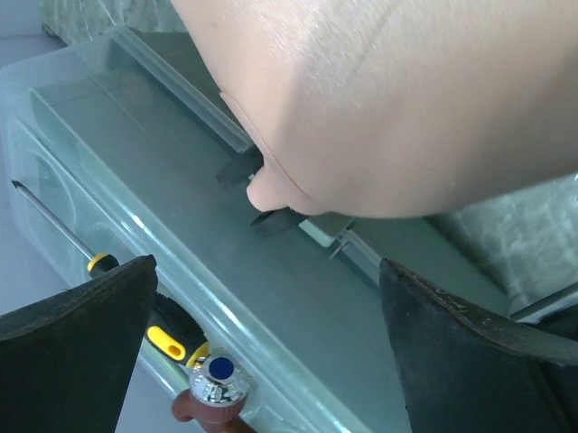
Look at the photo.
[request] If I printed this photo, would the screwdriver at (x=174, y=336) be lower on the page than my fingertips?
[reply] yes
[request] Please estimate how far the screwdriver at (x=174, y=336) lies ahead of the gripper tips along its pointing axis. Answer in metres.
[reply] 0.018 m
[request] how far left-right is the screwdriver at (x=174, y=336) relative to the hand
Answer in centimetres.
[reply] 6.3 cm left
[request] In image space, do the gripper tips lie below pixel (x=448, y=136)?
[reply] yes
